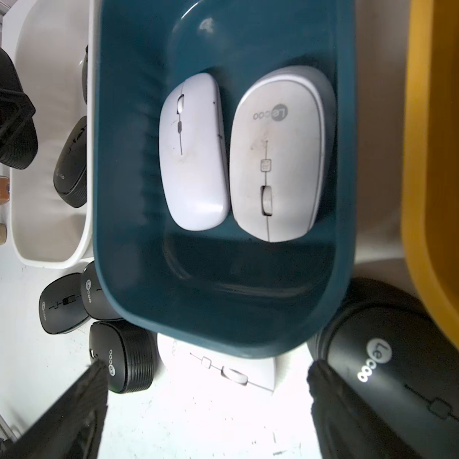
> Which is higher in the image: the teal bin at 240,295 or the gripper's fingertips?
the teal bin at 240,295
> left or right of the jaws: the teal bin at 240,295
right
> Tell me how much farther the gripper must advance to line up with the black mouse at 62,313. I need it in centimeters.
16
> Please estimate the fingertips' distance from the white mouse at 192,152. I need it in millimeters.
134
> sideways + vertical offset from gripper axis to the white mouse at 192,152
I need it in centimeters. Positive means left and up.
[+1, +5]
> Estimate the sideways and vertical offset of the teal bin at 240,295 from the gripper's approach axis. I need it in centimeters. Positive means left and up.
[-2, -3]
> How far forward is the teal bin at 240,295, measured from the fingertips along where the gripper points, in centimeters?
8
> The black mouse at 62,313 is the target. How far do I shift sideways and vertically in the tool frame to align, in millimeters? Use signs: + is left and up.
[+167, -123]
